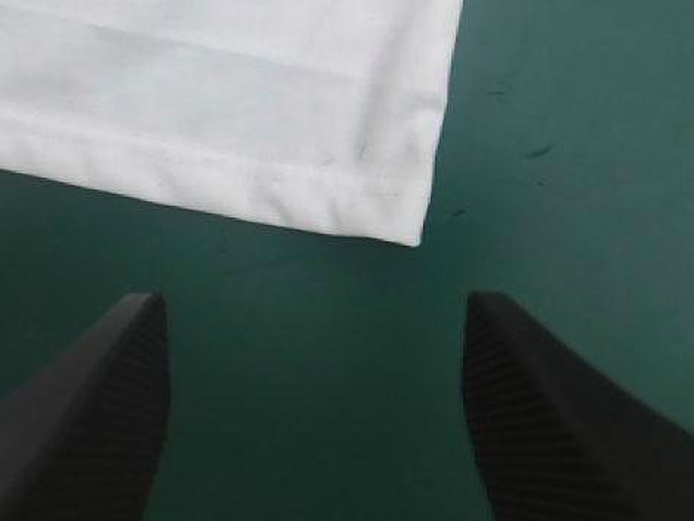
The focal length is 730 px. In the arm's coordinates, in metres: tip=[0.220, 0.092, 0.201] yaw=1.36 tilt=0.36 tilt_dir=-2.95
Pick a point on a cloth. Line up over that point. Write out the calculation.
Cloth: pixel (203, 21)
Spot straight below the gripper: (356, 240)
Gap right in the image ≈ -0.054 m
Gap up in the image ≈ 0.071 m
Image right, in the arm's axes = (cos(yaw), sin(yaw)) = (cos(1.36), sin(1.36)) = (0.209, 0.978)
Image up, in the arm's axes = (-sin(yaw), cos(yaw)) = (-0.978, 0.209)
Move = gap right × image right + gap up × image up = -0.054 × (0.209, 0.978) + 0.071 × (-0.978, 0.209) = (-0.081, -0.038) m
Target = tip + move = (0.220, 0.092) + (-0.081, -0.038) = (0.139, 0.054) m
Length of the move = √((-0.081)² + (-0.038)²) = 0.089 m
Already lined up (within 0.02 m)? 0.089 ≥ 0.02, so no
